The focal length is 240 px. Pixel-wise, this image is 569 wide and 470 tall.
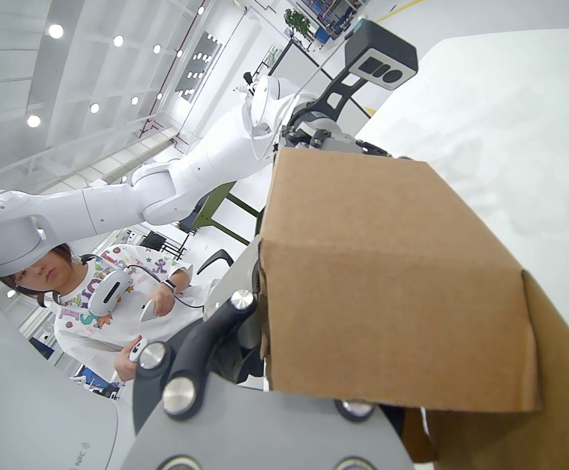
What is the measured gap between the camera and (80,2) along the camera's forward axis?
3018 mm

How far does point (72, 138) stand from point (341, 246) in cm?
636.5

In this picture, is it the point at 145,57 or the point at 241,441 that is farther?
the point at 145,57

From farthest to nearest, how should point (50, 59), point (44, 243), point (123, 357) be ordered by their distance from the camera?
1. point (50, 59)
2. point (123, 357)
3. point (44, 243)

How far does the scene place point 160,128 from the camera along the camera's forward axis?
599.2cm

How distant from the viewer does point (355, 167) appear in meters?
0.11

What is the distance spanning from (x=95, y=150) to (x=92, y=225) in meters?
6.34

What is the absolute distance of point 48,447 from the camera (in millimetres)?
247

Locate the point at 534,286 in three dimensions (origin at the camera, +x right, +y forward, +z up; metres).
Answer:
(0.073, 0.064, -0.015)

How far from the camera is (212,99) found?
5481 mm

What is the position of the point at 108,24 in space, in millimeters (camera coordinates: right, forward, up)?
(-3074, 3638, 3669)

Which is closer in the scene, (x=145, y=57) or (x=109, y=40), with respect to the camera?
(x=109, y=40)

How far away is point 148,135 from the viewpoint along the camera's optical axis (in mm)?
5888

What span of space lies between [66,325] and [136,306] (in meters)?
0.20

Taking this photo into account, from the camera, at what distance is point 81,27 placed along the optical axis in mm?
3278

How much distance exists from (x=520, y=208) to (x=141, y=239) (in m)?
5.68

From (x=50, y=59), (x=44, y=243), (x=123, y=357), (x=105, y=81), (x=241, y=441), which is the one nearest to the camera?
(x=241, y=441)

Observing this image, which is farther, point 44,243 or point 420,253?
point 44,243

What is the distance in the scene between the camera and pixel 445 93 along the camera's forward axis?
33.0cm

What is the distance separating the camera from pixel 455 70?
0.33 metres

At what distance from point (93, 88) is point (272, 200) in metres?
6.18

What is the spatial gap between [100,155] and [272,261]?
6.97 m

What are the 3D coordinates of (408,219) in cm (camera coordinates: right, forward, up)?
(4.3, 8.0, 0.6)
